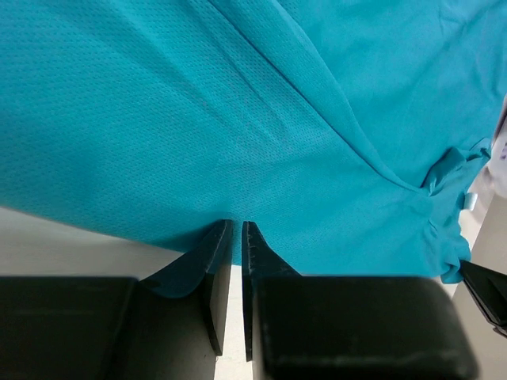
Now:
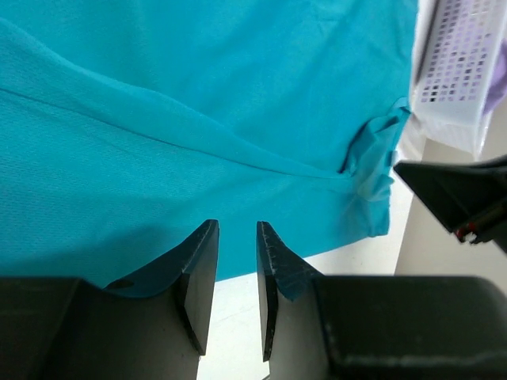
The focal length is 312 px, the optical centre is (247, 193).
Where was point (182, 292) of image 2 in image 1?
on the gripper
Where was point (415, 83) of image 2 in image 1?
[494, 137]
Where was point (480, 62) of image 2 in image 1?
out of view
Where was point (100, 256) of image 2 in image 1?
hidden
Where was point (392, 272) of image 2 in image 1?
hidden
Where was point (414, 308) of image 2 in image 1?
on the gripper
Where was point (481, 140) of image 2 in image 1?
out of view
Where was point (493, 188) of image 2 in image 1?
out of view
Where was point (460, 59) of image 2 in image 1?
out of view
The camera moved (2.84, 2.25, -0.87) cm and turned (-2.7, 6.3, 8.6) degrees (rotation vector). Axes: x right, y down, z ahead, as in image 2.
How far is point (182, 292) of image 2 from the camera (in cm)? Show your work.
Match in image 1: it moves with the camera, so can't triangulate
Estimated depth ~ 7.6 cm
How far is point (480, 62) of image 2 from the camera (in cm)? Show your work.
Match in image 1: out of view, so can't triangulate
Estimated depth ~ 45.4 cm
